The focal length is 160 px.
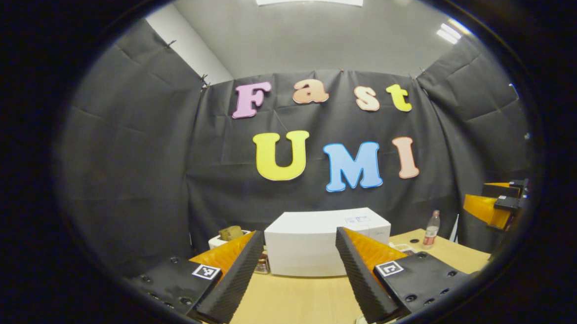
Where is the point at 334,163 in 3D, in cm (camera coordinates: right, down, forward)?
(27.3, 1.1, 91.6)

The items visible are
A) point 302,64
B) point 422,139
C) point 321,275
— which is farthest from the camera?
point 302,64

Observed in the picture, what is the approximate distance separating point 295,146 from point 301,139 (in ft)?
0.21

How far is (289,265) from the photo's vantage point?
45.7cm

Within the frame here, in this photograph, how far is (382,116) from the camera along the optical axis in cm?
96.4

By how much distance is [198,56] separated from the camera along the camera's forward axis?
1.52m

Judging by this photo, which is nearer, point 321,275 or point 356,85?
point 321,275

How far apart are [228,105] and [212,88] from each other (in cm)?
36.3

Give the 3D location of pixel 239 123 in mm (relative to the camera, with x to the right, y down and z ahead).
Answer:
(-350, -311, 1050)

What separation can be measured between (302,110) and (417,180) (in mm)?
975

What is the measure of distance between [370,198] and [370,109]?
0.72 m

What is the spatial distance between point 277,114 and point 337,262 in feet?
3.35

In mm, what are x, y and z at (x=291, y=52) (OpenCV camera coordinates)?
(15, -1960, 1911)

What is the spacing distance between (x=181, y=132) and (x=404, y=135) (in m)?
1.57

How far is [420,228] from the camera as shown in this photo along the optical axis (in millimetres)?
678

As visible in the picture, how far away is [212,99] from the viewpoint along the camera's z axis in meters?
1.13

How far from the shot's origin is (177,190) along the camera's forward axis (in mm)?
783

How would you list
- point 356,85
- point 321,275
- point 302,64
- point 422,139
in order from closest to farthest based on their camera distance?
point 321,275 < point 422,139 < point 356,85 < point 302,64

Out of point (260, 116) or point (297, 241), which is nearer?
point (297, 241)

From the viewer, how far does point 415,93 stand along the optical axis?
98.2 cm

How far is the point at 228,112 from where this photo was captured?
1082 millimetres

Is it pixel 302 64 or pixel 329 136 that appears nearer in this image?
pixel 329 136

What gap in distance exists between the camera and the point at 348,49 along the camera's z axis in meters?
1.60
